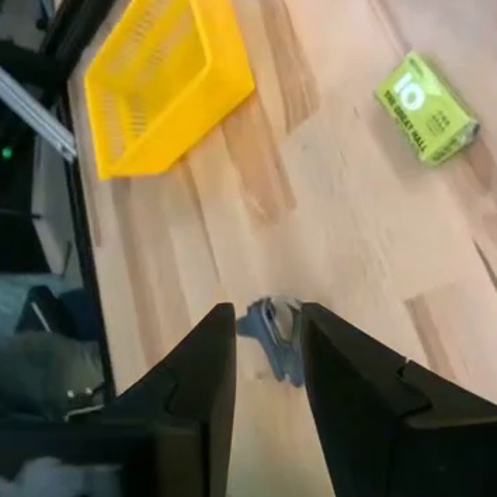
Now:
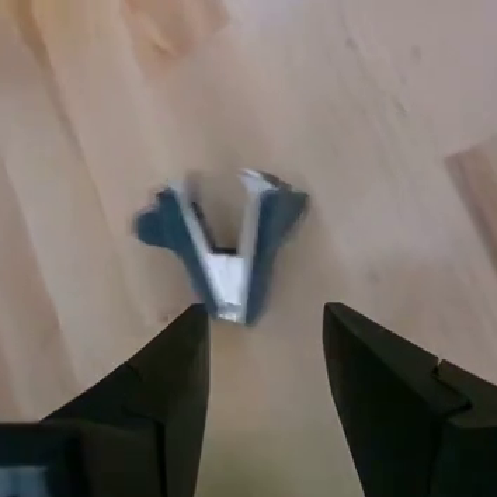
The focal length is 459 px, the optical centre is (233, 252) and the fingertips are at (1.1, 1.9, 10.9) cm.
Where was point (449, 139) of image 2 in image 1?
[407, 289]
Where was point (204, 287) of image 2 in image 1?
[274, 363]
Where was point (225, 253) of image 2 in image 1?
[286, 343]
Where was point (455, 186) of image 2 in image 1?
[410, 317]
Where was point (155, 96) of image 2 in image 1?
[256, 243]
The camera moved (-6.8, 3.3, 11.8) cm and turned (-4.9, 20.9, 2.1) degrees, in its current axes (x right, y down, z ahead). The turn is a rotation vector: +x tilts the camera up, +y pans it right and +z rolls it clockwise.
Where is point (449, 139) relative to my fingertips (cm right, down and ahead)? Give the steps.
In image 1: (407, 289)
Lens distortion: small
Corrected for the turn = (407, 289) rotated by (4.9, -20.9, -2.1) degrees = (232, 245)
Shift in x = 232 − 449 = -217 px
Pixels from centre = 232 − 233 = -1 px
Depth = (focal length × move right − pixels from centre × move ahead) ÷ shift = (459 × (-6.8) − (-1) × 11.8) ÷ (-217) = (-3121.2 − (-11.8)) ÷ (-217) = -3109.4 ÷ (-217) = 14.3 cm
Right of the camera = (x − centre x) × depth ÷ focal length = (449 − 233) × 14.3 ÷ 459 = 6.7 cm
Down from the camera = (y − centre y) × depth ÷ focal length = (139 − 252) × 14.3 ÷ 459 = -3.5 cm
From the fingertips = (right, down, depth) − fingertips = (6.7, -3.5, 14.3) − (1.1, 1.9, 10.9) = (5.6, -5.4, 3.4) cm
Between the fingers? no
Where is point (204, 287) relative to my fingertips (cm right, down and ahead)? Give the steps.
In image 1: (274, 363)
Lens distortion: small
Corrected for the turn = (274, 363) rotated by (4.9, -20.9, -2.1) degrees = (107, 326)
Shift in x = 107 − 204 = -97 px
Pixels from centre = 107 − 233 = -126 px
Depth = (focal length × move right − pixels from centre × move ahead) ÷ shift = (459 × (-6.8) − (-126) × 11.8) ÷ (-97) = (-3121.2 − (-1486.8)) ÷ (-97) = -1634.4 ÷ (-97) = 16.8 cm
Right of the camera = (x − centre x) × depth ÷ focal length = (204 − 233) × 16.8 ÷ 459 = -1.1 cm
Down from the camera = (y − centre y) × depth ÷ focal length = (287 − 252) × 16.8 ÷ 459 = 1.3 cm
From the fingertips = (right, down, depth) − fingertips = (-1.1, 1.3, 16.8) − (1.1, 1.9, 10.9) = (-2.2, -0.6, 5.9) cm
Between the fingers? no
